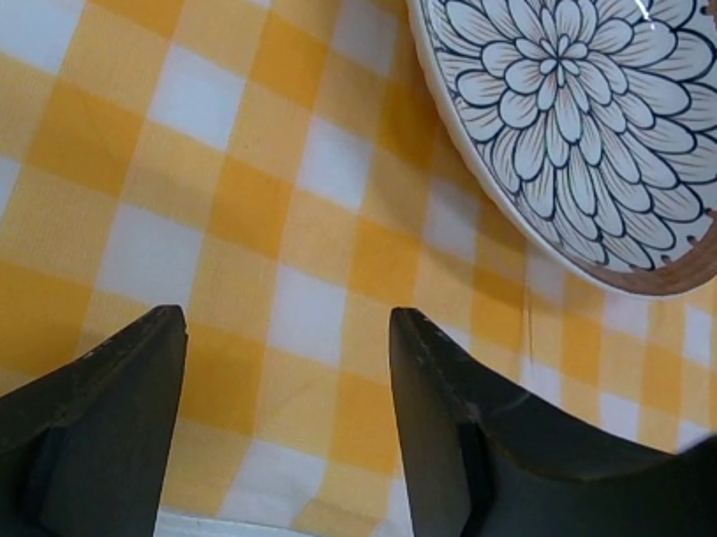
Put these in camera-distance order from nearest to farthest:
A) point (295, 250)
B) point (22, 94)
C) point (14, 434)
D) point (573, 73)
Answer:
point (14, 434) < point (22, 94) < point (295, 250) < point (573, 73)

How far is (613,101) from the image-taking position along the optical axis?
30.5cm

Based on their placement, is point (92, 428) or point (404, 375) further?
point (404, 375)

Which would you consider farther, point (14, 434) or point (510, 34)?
point (510, 34)

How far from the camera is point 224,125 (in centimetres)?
19.9

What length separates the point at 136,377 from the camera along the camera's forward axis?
10.8cm

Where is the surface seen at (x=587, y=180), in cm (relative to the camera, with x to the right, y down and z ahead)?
(9.3, -3.6, 28.5)

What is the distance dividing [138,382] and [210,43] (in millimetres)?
125

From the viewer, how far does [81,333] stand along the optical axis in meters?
0.163

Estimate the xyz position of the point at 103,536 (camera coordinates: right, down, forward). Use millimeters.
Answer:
(-35, 36, 92)

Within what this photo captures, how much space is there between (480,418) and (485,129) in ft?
0.602

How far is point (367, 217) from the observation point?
0.223 m

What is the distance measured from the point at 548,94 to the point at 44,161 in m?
0.196

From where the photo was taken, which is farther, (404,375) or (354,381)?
(354,381)

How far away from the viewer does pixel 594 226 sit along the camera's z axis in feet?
0.911

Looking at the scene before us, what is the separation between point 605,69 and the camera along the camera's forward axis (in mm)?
305

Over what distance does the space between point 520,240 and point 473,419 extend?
184 mm

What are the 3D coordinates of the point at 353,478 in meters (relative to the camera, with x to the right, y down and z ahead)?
(-0.002, 0.060, 0.201)

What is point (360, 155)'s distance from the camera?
0.225 metres

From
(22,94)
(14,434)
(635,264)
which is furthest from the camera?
(635,264)

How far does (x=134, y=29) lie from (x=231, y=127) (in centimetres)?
3.8

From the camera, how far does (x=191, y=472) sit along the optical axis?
0.173m

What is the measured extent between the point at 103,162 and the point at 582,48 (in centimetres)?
21.3
